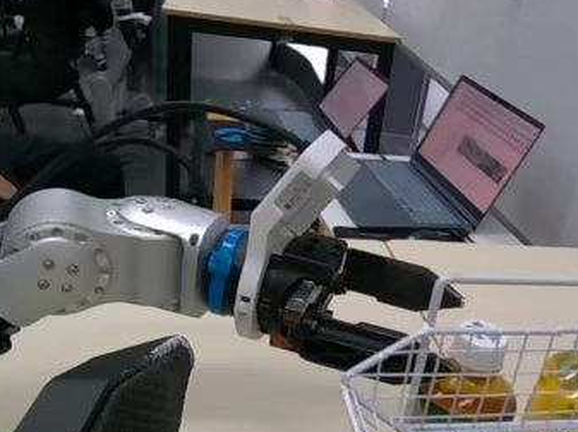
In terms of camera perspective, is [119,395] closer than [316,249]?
Yes

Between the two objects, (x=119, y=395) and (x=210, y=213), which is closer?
(x=119, y=395)

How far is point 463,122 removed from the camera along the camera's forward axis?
122.2cm

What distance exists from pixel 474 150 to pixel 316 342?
0.891 m

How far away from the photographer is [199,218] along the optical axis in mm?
375

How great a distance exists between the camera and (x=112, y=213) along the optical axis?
1.217 feet

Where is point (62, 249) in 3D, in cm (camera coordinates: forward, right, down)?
(35.1, -11.3, 1.8)

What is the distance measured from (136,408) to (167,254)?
0.935 ft

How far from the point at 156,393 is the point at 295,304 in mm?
258

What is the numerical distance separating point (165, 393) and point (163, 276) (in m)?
0.280

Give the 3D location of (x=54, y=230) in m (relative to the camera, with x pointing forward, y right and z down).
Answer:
(0.353, -0.117, 0.008)

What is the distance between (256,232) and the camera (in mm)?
353

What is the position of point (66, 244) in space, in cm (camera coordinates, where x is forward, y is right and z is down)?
(35.1, -11.1, 1.5)

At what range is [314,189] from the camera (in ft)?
1.135

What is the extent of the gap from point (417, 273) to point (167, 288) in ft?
0.445

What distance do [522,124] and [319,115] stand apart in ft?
2.462

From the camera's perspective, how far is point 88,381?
7.8 centimetres

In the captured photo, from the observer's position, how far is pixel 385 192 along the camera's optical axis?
117.1cm

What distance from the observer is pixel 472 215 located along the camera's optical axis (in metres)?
1.081

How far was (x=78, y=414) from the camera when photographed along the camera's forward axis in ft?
0.234
